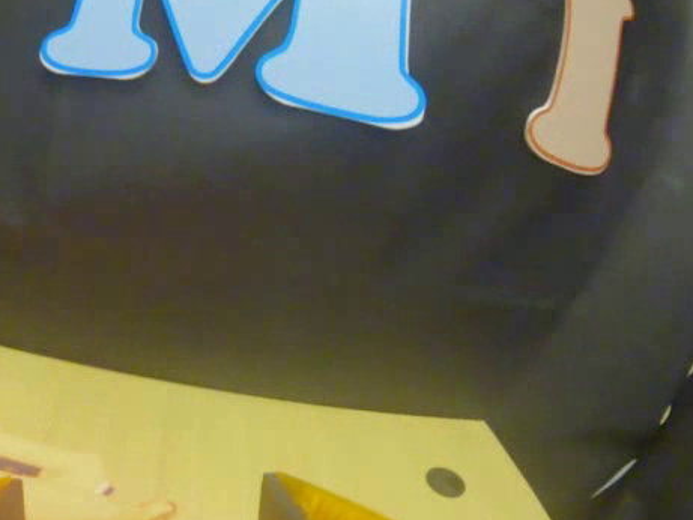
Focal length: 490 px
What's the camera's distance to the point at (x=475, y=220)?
50.2 centimetres
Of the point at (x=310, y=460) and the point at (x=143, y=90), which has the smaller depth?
the point at (x=143, y=90)
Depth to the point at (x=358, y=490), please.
42.2 centimetres
